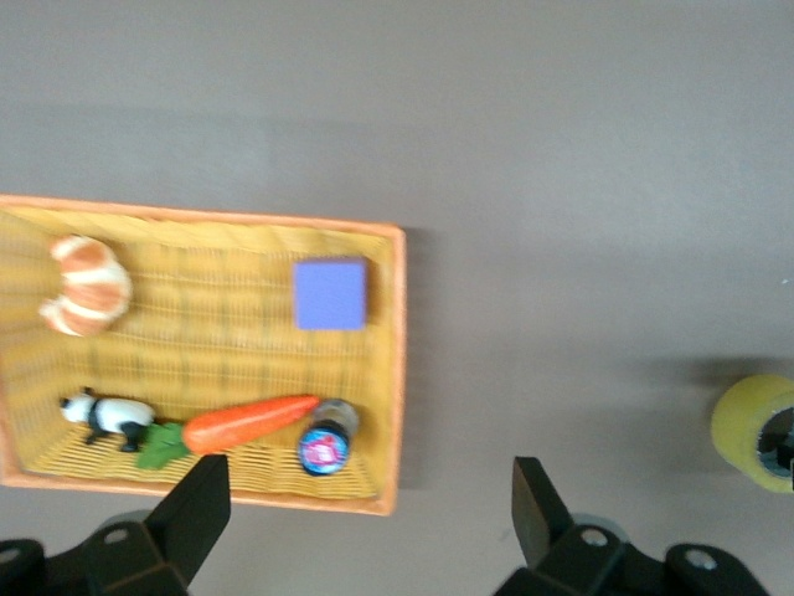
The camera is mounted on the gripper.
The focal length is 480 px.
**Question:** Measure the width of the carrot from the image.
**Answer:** roughly 3.6 centimeters

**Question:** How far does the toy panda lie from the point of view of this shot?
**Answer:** roughly 49.0 centimeters

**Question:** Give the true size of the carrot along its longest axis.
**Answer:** roughly 13.1 centimeters

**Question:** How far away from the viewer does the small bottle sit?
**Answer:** roughly 43.5 centimeters

